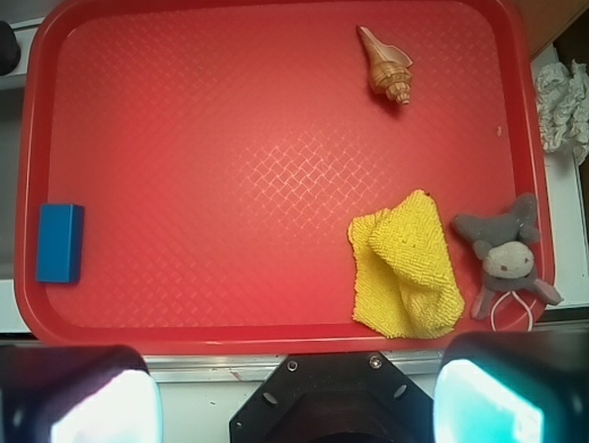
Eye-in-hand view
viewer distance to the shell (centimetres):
28.7
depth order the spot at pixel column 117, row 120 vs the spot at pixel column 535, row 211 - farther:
spot at pixel column 117, row 120
